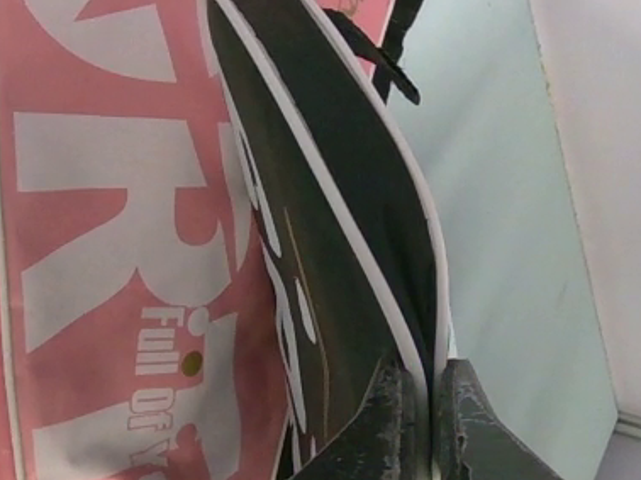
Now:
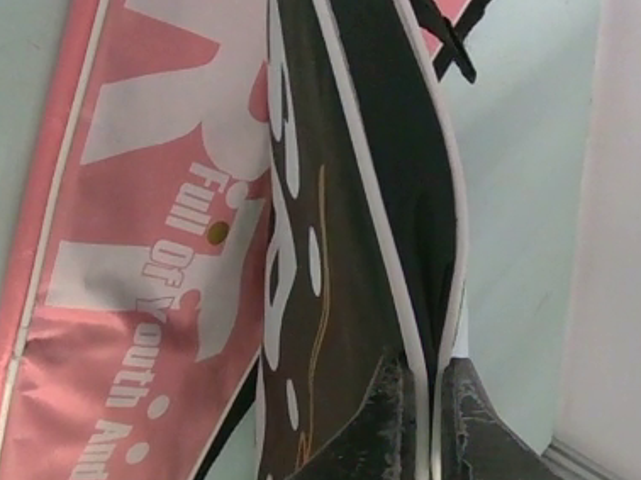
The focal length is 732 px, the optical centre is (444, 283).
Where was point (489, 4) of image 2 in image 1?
[408, 32]
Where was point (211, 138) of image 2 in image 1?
[151, 279]
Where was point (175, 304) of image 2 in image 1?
[172, 444]
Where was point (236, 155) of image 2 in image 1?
[183, 285]
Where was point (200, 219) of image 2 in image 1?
[169, 358]
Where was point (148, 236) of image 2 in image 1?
[121, 392]
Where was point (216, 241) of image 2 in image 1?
[193, 372]
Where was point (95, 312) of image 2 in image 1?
out of view
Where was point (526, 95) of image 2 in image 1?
[477, 107]
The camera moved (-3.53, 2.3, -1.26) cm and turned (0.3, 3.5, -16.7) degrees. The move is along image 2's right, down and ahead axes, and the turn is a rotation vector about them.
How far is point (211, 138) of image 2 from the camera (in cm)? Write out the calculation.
Match in image 1: (151, 279)
Lens distortion: small
Without the rotation = (151, 279) rotated by (-0.3, -3.5, 16.7) degrees = (112, 190)
Disparity in x = 112 - 211 = -99 px
Pixels from centre = 112 - 444 = -332 px
Depth = (focal length * move right - pixels from centre * move ahead) / disparity = (732 * (-3.53) - (-332) * (-1.26)) / (-99) = (-2583.96 - 418.32) / (-99) = -3002.28 / (-99) = 30.3 cm
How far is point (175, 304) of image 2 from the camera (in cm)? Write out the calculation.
Match in image 1: (172, 444)
Lens distortion: small
Without the rotation = (172, 444) rotated by (-0.3, -3.5, 16.7) degrees = (83, 358)
Disparity in x = 83 - 175 = -92 px
Pixels from centre = 83 - 444 = -361 px
Depth = (focal length * move right - pixels from centre * move ahead) / disparity = (732 * (-3.53) - (-361) * (-1.26)) / (-92) = (-2583.96 - 454.86) / (-92) = -3038.82 / (-92) = 33.0 cm
